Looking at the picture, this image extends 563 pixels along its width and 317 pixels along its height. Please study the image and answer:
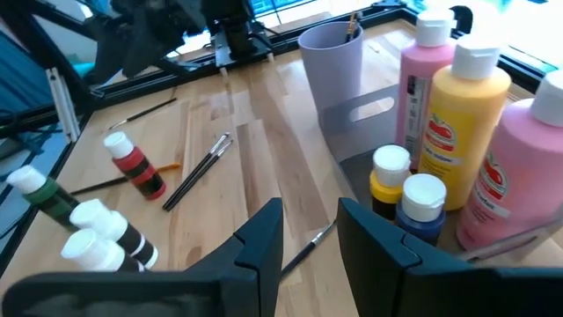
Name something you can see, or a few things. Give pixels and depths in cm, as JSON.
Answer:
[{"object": "purple cup", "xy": [333, 62], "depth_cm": 34.4}, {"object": "yellow-orange bottle", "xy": [466, 124], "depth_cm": 20.8}]

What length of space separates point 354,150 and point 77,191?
41.4 centimetres

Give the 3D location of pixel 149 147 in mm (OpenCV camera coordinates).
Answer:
(-233, -18, 480)

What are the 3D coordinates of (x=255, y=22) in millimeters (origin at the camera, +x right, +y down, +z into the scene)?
(-69, -298, 624)

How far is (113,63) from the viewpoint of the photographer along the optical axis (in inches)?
14.43

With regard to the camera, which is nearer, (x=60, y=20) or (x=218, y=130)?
(x=218, y=130)

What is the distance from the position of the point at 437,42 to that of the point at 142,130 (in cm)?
49.1

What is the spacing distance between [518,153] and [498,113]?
0.054 m

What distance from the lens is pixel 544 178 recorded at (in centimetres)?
16.5

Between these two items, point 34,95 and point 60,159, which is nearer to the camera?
point 60,159

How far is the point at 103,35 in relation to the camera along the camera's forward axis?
1.181ft

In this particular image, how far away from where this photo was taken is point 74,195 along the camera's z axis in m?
0.429

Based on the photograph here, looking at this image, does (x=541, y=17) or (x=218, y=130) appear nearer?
(x=218, y=130)

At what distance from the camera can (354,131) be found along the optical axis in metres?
0.341

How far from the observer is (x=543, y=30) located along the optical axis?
6.511 ft

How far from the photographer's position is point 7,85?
2.227 m

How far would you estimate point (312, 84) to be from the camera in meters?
0.381

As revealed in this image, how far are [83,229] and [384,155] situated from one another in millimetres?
265
